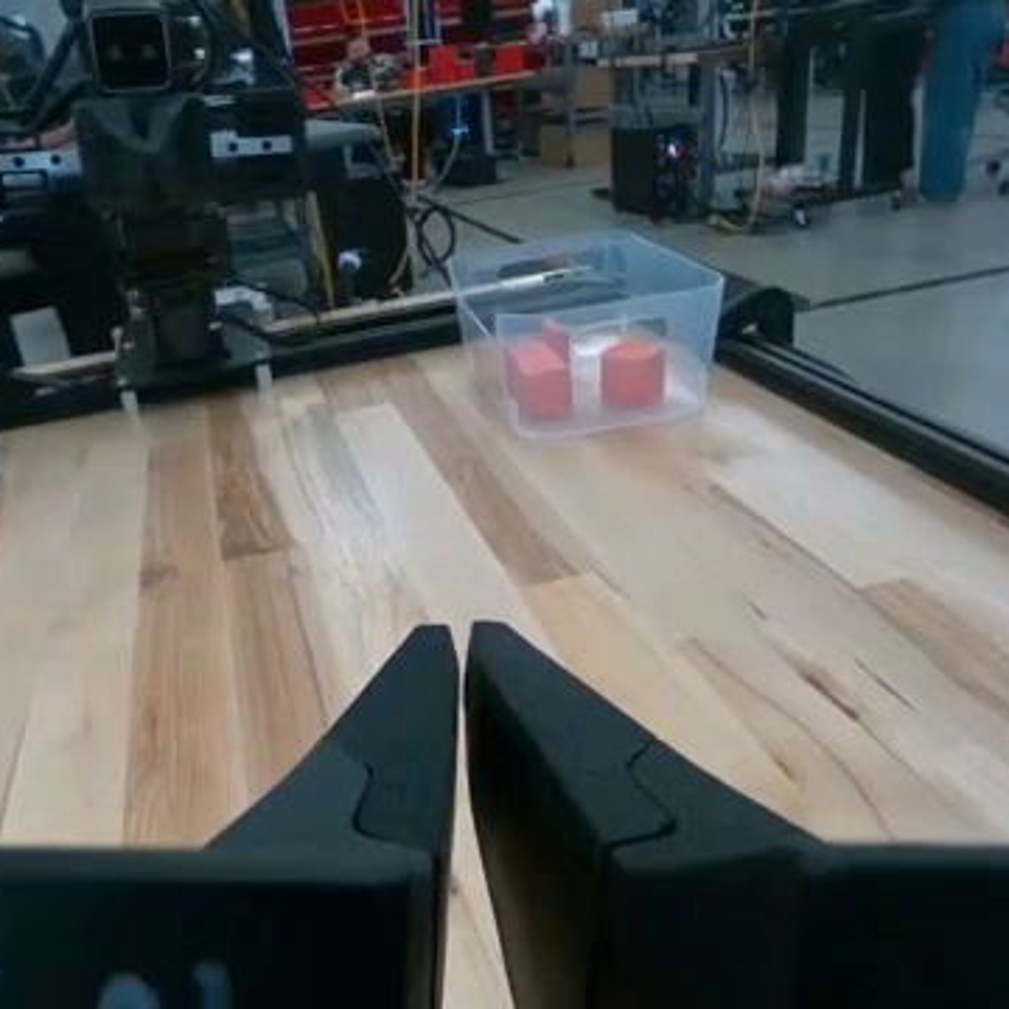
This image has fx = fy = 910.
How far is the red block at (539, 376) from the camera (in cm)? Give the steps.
True size: about 4.7 cm
Opposite edges: (539, 343), (539, 419)
Size in the image = 419 - 343 = 76 px
Distance from the camera = focal length * true size / size in the image = 910 * 4.7 / 76 = 56.3 cm
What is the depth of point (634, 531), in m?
0.448
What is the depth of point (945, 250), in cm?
410.7
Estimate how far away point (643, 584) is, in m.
0.405
